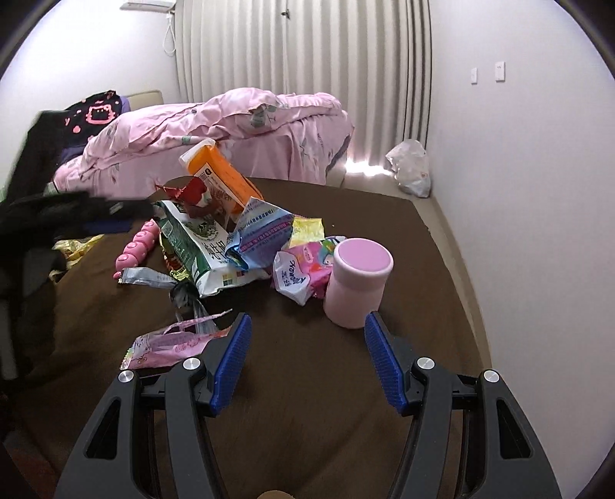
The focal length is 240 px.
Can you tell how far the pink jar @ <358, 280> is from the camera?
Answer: 6.9 in from the camera.
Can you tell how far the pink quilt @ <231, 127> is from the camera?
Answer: 19.8 in from the camera.
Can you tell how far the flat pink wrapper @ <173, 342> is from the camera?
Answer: 6.3 in from the camera.
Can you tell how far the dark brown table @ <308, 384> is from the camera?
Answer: 6.4 in from the camera.
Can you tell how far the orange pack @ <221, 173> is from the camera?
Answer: 8.6 in from the camera.
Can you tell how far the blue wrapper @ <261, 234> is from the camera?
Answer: 8.6 in from the camera.
